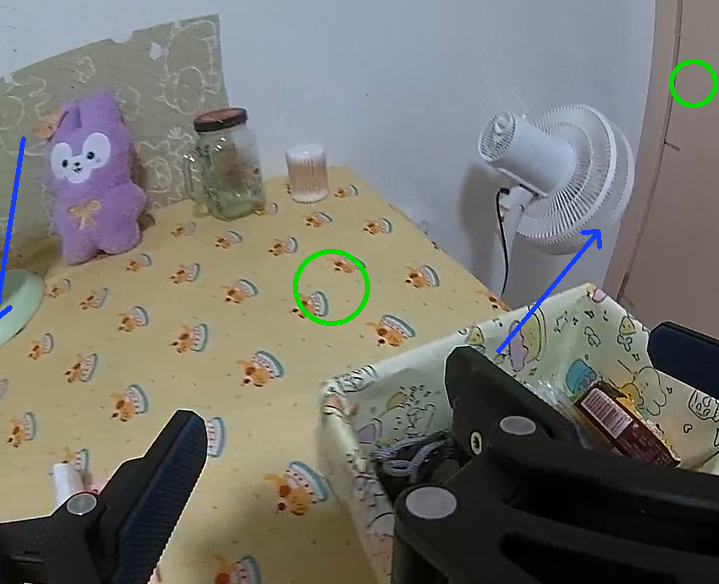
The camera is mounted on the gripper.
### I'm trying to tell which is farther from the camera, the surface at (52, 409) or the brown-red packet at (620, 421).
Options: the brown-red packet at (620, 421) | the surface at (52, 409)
the surface at (52, 409)

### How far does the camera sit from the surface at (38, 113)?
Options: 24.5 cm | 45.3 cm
45.3 cm

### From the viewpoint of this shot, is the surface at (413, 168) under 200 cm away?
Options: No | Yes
Yes

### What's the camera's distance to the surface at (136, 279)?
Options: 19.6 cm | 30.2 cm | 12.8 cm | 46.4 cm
46.4 cm

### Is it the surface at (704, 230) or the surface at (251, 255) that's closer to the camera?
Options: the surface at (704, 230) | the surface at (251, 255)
the surface at (251, 255)

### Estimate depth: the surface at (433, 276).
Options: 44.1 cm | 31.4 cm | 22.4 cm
44.1 cm

